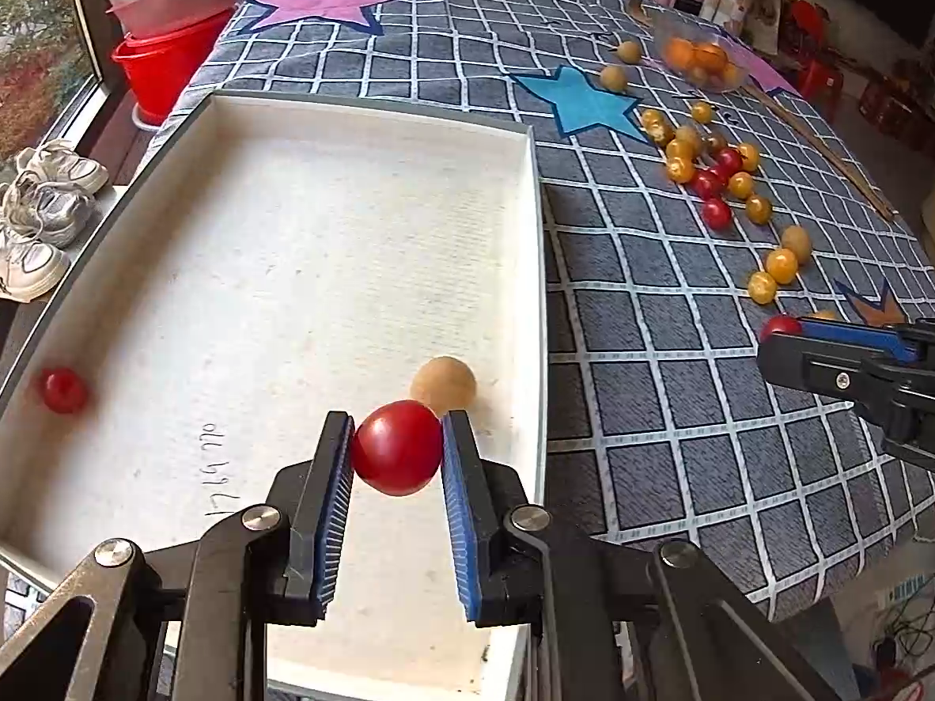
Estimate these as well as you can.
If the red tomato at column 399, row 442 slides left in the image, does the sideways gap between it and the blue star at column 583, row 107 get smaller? no
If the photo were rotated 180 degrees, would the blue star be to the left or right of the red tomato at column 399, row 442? left
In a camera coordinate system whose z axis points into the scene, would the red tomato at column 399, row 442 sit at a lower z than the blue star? yes
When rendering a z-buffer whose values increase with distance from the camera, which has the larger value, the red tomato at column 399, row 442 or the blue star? the blue star
